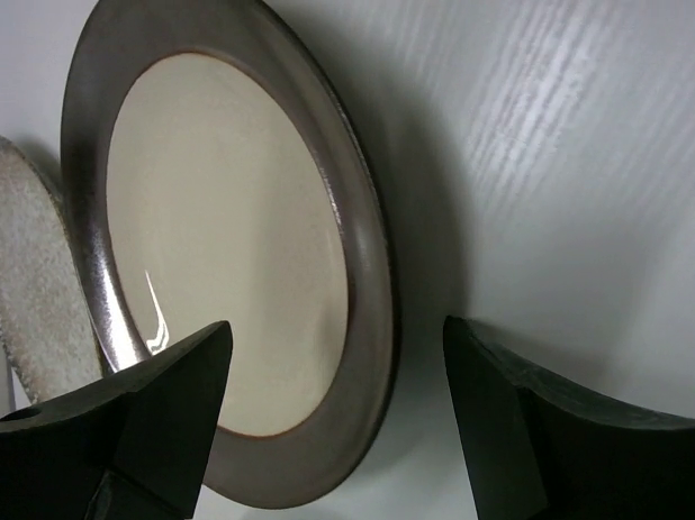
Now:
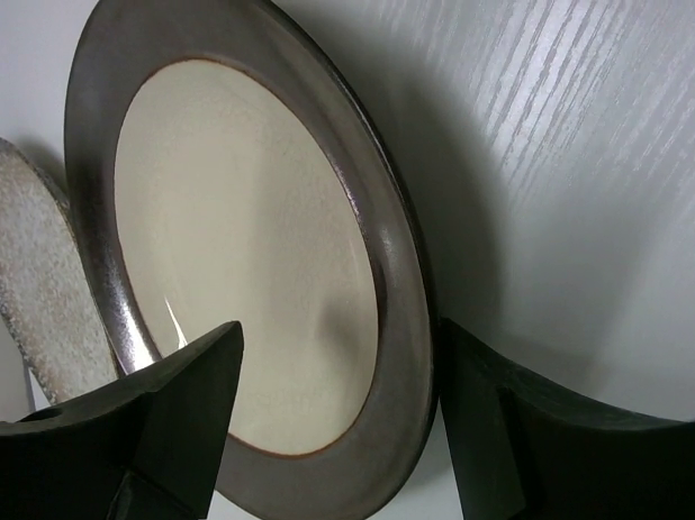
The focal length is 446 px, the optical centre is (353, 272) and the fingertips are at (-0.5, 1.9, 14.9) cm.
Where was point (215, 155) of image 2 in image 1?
[204, 146]
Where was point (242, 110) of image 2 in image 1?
[234, 104]
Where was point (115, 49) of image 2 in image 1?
[113, 44]
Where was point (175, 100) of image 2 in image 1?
[169, 93]
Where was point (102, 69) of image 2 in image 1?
[101, 61]
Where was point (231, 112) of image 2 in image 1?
[223, 106]
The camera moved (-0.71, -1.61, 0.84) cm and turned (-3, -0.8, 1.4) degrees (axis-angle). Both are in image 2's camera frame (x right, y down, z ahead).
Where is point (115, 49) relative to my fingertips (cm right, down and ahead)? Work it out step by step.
Same point in image 1: (113, 44)
Lens distortion: small
Without the rotation = (113, 44) rotated by (3, 0.8, -1.4) degrees = (108, 22)
Parallax in y = 22 - 49 = -27 px
Pixels from centre = 22 - 272 = -250 px
Depth = (focal length * move down - pixels from centre * move ahead) / parallax = (446 * (-1.61) - (-250) * 0.84) / (-27) = (-718.06 - (-210)) / (-27) = -508.06 / (-27) = 18.8 cm
Right of the camera ~ -10.2 cm
Down from the camera ~ -9.6 cm
Offset = (right, down, depth) - fingertips = (-10.2, -9.6, 18.8) - (-0.5, 1.9, 14.9) = (-9.7, -11.5, 3.9) cm
Between the fingers? no
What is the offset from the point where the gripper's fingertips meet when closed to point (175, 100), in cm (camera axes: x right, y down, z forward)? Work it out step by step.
Same point in image 1: (169, 93)
Lens distortion: small
Without the rotation = (169, 93) rotated by (3, 0.8, -1.4) degrees = (168, 71)
Parallax in y = 71 - 100 = -29 px
Pixels from centre = 71 - 272 = -201 px
Depth = (focal length * move down - pixels from centre * move ahead) / parallax = (446 * (-1.61) - (-201) * 0.84) / (-29) = (-718.06 - (-168.84)) / (-29) = -549.22 / (-29) = 18.9 cm
Right of the camera = (x - centre x) * depth / focal length = (175 - 353) * 18.9 / 446 = -7.5 cm
Down from the camera = (y - centre y) * depth / focal length = (100 - 272) * 18.9 / 446 = -7.3 cm
Offset = (right, down, depth) - fingertips = (-7.5, -7.3, 18.9) - (-0.5, 1.9, 14.9) = (-7.0, -9.2, 4.0) cm
Between the fingers? no
